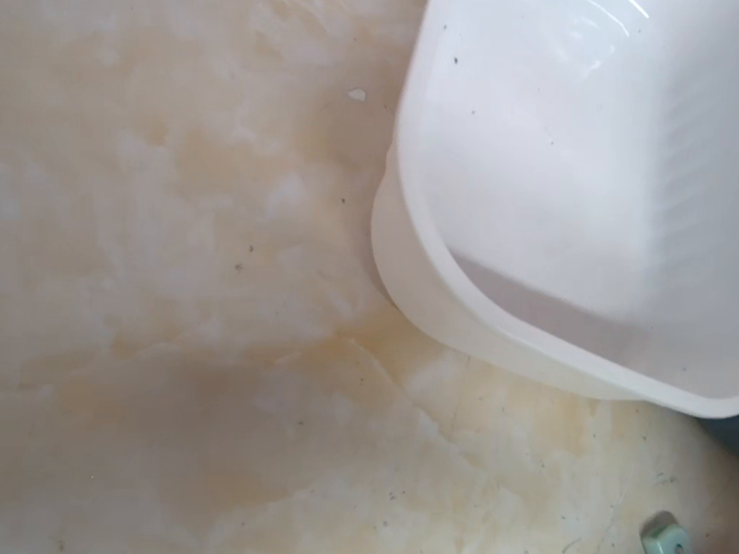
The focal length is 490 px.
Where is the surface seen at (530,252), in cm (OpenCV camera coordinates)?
(7.3, -1.0, 21.2)

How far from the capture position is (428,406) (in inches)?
7.20

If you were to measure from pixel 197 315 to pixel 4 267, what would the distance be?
50 mm

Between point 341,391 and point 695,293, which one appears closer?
point 341,391

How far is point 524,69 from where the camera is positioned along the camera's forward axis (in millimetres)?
239

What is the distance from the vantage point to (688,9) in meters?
0.260

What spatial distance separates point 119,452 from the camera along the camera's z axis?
0.153 meters

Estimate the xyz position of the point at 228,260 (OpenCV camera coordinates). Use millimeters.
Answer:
(-45, -4, 177)

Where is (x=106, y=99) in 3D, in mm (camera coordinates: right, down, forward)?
(-82, -52, 181)

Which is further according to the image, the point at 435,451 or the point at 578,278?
the point at 578,278

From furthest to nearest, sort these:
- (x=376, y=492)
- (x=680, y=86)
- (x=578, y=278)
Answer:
(x=680, y=86)
(x=578, y=278)
(x=376, y=492)

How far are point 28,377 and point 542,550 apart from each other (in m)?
0.180

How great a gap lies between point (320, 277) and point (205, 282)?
0.038 metres

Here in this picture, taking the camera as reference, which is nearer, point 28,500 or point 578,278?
point 28,500

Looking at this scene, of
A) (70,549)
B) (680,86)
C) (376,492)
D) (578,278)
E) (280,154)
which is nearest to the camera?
(70,549)

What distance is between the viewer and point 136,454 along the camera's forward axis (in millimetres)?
154

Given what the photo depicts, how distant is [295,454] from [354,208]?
87mm

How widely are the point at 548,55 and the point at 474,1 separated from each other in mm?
44

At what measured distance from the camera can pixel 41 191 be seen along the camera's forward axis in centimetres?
16.7

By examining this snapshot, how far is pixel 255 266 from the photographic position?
0.179 meters

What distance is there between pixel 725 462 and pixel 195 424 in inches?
9.66

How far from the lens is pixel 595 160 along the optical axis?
23.9 cm

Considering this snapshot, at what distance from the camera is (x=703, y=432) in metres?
0.220
